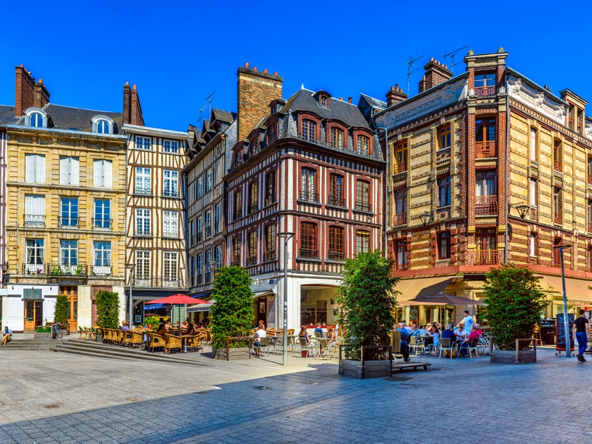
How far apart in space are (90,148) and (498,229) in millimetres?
24426

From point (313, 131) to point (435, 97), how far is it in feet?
17.1

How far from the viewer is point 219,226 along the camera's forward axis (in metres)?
30.9

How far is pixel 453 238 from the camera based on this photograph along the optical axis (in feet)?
75.7

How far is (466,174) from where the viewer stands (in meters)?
22.8

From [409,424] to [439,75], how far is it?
71.3 ft

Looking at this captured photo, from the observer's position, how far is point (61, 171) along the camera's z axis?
35033 millimetres

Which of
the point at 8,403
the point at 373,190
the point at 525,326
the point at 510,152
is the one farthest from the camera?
the point at 373,190

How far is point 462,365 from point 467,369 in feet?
3.24

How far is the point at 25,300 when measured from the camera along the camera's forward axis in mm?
33337

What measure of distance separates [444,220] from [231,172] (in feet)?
35.3

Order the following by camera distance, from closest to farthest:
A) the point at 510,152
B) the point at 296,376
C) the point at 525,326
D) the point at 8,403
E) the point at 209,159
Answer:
the point at 8,403, the point at 296,376, the point at 525,326, the point at 510,152, the point at 209,159

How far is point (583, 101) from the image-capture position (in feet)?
87.7

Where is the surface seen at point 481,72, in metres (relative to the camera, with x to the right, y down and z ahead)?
(7.09, -5.74, 22.91)

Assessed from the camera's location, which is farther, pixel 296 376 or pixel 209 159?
pixel 209 159

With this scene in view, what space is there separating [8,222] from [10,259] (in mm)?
2092

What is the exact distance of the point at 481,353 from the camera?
17.5 metres

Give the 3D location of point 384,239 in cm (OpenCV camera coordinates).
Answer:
(395, 77, 2670)

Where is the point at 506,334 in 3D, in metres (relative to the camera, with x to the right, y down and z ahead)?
(5.09, 2.72, 14.51)

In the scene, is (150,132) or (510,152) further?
(150,132)

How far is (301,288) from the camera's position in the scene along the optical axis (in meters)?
25.3

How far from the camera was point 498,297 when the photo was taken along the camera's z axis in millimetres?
14635

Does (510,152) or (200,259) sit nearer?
(510,152)
